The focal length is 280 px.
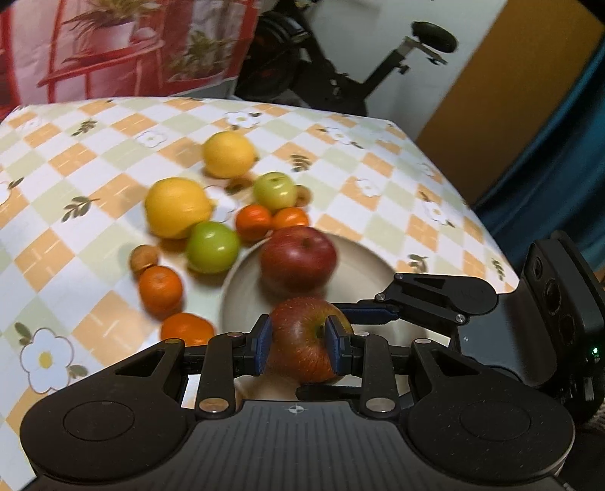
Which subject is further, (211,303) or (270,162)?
(270,162)

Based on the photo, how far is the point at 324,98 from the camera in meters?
1.166

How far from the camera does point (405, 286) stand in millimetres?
215

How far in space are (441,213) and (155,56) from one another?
38.98 inches

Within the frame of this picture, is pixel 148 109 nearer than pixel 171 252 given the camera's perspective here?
No

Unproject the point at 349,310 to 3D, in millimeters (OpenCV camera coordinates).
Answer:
(39, 41, 206)

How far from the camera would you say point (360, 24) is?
106.9 cm

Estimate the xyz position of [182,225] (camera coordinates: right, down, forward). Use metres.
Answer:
(-0.099, -0.026, 0.231)

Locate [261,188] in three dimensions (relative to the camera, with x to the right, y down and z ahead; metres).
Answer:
(-0.037, -0.070, 0.289)

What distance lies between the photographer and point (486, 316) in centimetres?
16.8

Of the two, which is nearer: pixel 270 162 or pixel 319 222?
pixel 319 222

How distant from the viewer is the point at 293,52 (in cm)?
108.5

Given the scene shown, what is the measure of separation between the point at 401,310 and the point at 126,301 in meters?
0.223

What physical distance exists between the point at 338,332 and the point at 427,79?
1.500 metres

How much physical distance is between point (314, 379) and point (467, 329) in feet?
0.359

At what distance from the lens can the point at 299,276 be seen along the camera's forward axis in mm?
220

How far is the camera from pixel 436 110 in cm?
75.9

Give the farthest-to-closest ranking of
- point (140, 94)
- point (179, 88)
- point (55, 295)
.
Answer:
1. point (179, 88)
2. point (140, 94)
3. point (55, 295)

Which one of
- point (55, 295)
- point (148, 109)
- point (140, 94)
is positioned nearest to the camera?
point (55, 295)

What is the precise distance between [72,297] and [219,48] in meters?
1.187

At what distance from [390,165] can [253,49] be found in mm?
1147

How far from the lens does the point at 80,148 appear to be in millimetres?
279

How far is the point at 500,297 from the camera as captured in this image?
6.87 inches
